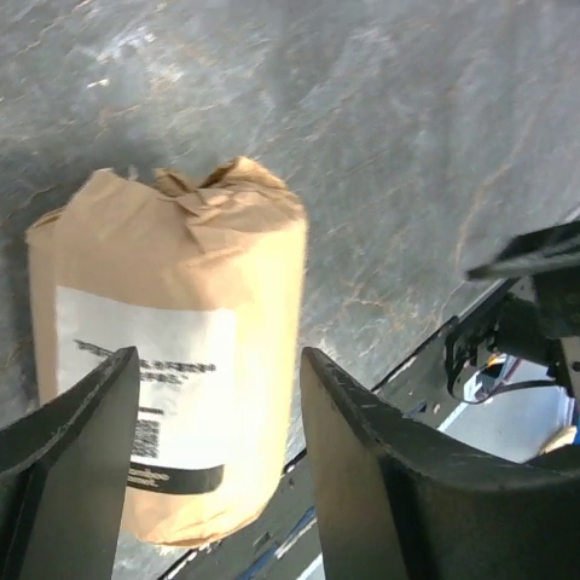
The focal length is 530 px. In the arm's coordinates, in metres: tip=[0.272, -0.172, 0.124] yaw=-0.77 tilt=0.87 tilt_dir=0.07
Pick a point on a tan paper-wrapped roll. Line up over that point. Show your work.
Tan paper-wrapped roll: at (166, 262)
Where the gripper would land: (177, 336)
Offset right in the image ≈ 0.000 m
Offset up in the image ≈ 0.023 m
Image right, in the arm's axes = (cos(yaw), sin(yaw)) = (cos(-0.77), sin(-0.77)) = (0.718, -0.696)
Image up, in the arm's axes = (-sin(yaw), cos(yaw)) = (0.696, 0.718)
Move = offset right * image right + offset up * image up = 0.000 * (0.718, -0.696) + 0.023 * (0.696, 0.718) = (0.016, 0.017) m
New position = tip + move = (0.272, -0.172) + (0.016, 0.017) = (0.288, -0.155) m
Distance to move = sqrt(0.016^2 + 0.017^2) = 0.023 m
Lined up to begin with (within 0.02 m)? 0.023 >= 0.02, so no
